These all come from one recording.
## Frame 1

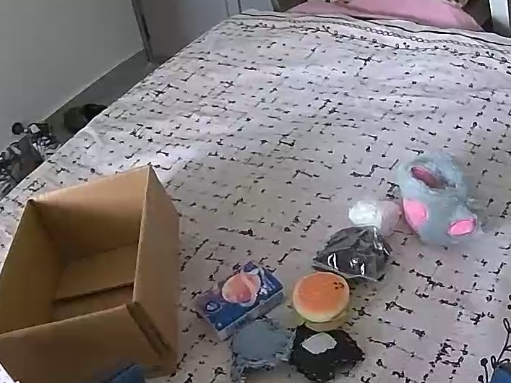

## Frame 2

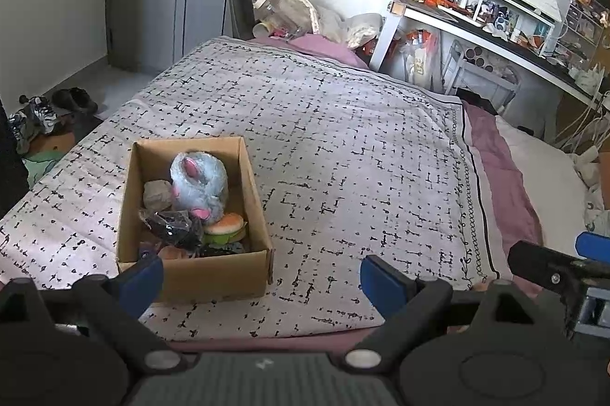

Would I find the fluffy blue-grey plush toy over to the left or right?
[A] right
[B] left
[B] left
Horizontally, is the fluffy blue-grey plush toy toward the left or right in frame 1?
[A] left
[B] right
[B] right
